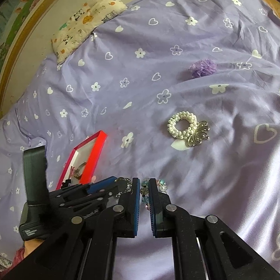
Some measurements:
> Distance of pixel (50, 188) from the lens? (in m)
0.496 m
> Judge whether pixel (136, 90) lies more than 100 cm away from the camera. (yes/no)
No
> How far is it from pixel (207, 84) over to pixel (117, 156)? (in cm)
26.6 cm
